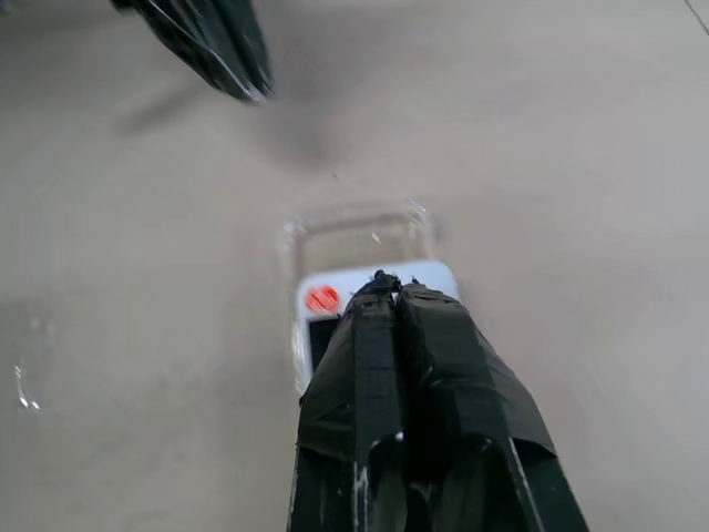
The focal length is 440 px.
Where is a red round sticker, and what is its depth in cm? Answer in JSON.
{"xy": [324, 298], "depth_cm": 15.5}
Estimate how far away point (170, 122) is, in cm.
19.2
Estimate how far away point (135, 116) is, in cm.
19.4
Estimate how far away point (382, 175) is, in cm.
17.5
